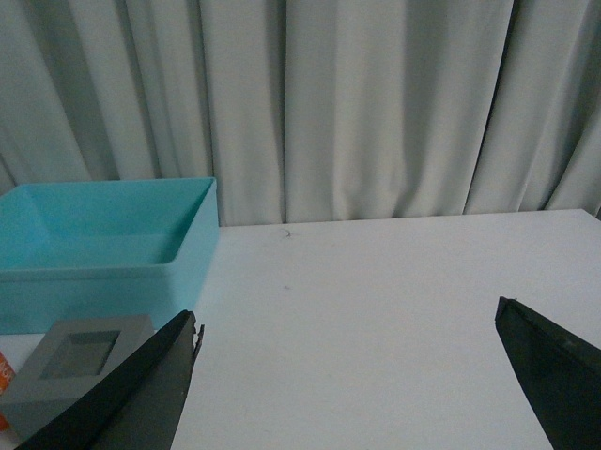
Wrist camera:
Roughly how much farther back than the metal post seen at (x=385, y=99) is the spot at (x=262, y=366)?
There isn't a metal post in this view.

